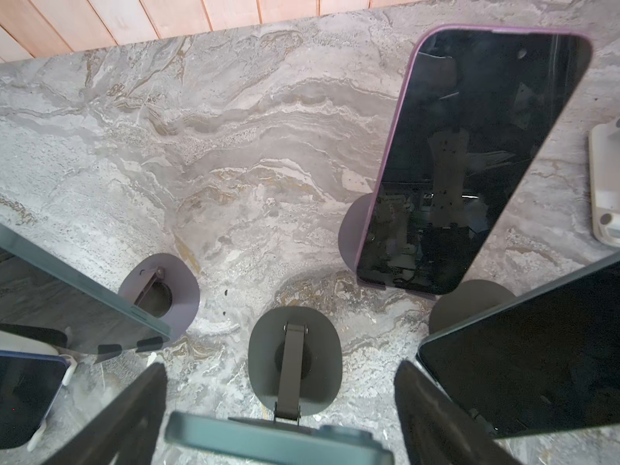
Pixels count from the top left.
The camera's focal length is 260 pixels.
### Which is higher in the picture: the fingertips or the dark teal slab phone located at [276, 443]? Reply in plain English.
In the picture, the fingertips appear higher than the dark teal slab phone located at [276, 443].

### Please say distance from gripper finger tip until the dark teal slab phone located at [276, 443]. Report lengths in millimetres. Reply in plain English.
The dark teal slab phone located at [276, 443] lies roughly 22 mm from the fingertips.

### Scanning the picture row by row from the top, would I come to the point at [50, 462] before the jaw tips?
No.

